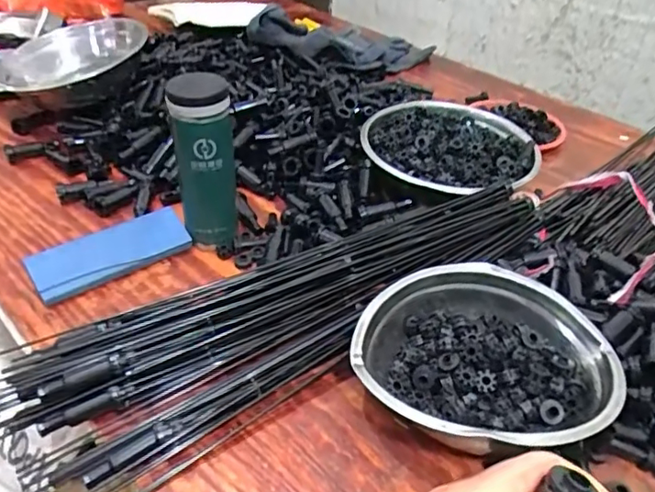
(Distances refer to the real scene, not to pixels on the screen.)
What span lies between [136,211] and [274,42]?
0.37 metres

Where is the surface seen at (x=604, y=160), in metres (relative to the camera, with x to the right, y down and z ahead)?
(0.426, -0.132, 0.876)

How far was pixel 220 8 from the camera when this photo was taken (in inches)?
48.85

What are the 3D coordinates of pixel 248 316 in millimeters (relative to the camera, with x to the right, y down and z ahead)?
(-73, 64, 521)

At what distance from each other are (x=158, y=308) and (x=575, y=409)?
372mm

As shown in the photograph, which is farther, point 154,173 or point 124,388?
point 154,173

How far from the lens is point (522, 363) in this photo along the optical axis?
1.604ft

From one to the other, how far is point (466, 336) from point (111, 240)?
383mm

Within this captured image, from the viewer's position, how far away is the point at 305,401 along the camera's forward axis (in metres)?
0.50

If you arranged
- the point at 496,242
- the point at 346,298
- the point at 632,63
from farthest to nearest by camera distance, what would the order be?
the point at 632,63
the point at 496,242
the point at 346,298

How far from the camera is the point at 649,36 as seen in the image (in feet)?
5.22

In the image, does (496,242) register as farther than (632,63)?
No

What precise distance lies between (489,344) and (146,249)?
36.9 cm

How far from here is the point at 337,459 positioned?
0.46m

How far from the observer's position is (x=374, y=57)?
1036mm

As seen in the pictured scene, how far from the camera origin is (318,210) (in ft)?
2.21

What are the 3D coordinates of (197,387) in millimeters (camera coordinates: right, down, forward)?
(-111, 122, 489)

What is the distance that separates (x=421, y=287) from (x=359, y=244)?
0.287 ft

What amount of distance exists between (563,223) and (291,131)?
14.02 inches

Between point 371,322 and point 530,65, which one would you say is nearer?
point 371,322

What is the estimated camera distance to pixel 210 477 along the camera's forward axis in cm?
43.3

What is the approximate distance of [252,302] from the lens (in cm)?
52.8

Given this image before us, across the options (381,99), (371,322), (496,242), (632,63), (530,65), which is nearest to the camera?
(371,322)
